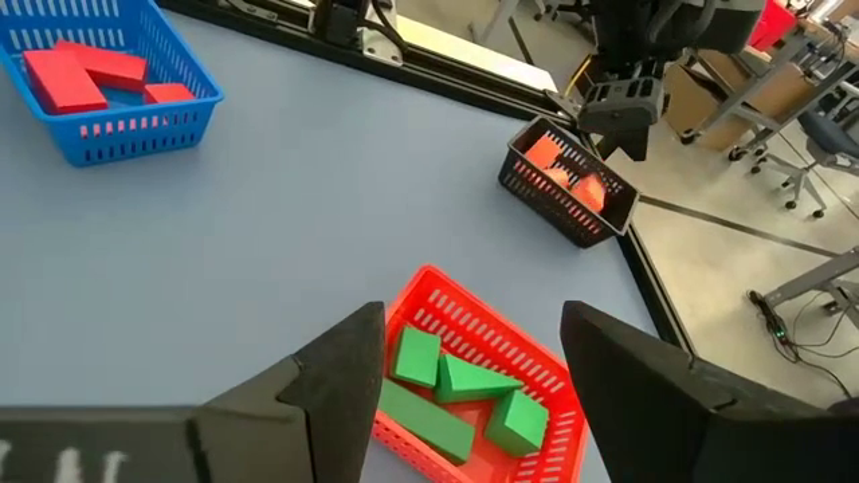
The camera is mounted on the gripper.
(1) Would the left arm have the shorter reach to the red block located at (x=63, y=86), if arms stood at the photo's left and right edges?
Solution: Yes
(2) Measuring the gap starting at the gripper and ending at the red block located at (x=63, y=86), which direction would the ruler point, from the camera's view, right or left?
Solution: Left
